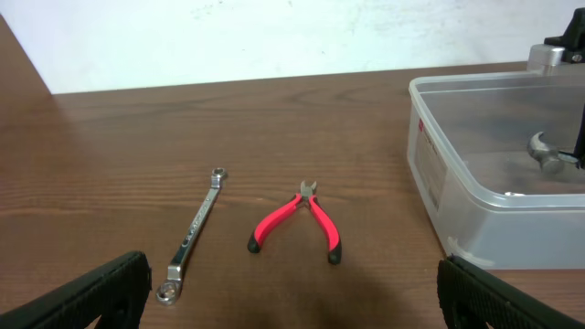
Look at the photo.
Suppose the wrist-camera picture is spun 180 degrees. Of the wrench at pixel (169, 289) or the red pliers at pixel (305, 197), which ends up closer to the image's bottom? the red pliers
A speaker who always confuses left and right asks for 'the right one' of the red pliers at pixel (305, 197) and the wrench at pixel (169, 289) in this picture. Which do they actually want, the wrench at pixel (169, 289) or the red pliers at pixel (305, 197)? the wrench
If the image were flipped left-to-right, on which side of the red pliers at pixel (305, 197) would the wrench at pixel (169, 289) be, left or right? right
Does the container at pixel (506, 209) fall inside the left half of the frame? no
